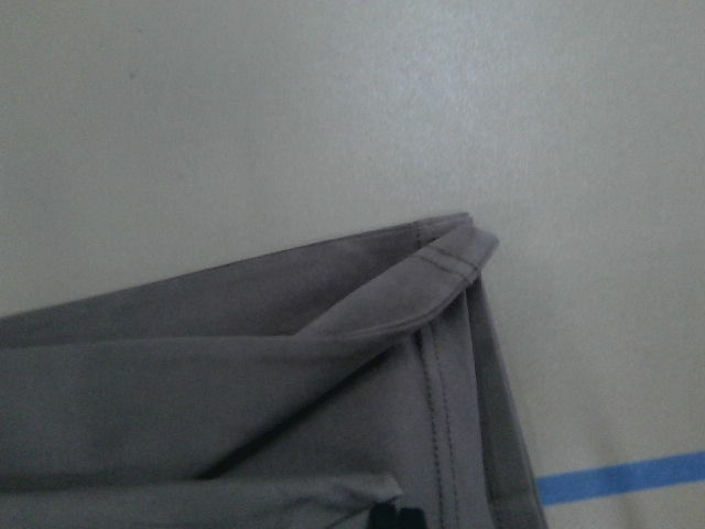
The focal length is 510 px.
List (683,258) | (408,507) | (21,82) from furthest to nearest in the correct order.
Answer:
(21,82), (683,258), (408,507)

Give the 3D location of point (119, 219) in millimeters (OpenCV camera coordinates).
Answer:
(-95, -17, 207)

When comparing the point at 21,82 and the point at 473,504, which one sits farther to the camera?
the point at 21,82

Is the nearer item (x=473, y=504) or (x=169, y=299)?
(x=473, y=504)

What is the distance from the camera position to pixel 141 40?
0.222m

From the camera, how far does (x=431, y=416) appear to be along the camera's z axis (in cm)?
18.0

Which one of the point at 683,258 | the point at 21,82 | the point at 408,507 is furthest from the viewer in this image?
the point at 21,82

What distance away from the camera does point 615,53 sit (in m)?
0.212

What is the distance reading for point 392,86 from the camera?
0.213 metres

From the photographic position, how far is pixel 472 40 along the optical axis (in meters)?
0.216

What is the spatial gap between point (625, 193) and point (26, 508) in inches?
10.01

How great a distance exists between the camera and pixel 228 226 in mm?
205

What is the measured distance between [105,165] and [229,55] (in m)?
0.070

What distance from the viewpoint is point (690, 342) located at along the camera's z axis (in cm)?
19.0

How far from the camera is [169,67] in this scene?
0.718 feet

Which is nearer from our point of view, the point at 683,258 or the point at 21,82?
the point at 683,258

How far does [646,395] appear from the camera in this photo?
18.7 cm

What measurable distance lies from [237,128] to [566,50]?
0.465 feet

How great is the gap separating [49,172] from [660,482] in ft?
0.870

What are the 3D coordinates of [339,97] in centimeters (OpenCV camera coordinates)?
(-0.6, -6.9, 21.3)

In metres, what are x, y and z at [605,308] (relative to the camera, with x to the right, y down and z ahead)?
(0.095, 0.017, 0.193)

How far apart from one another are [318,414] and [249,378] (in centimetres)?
2.9

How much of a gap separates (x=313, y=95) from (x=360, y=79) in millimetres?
21
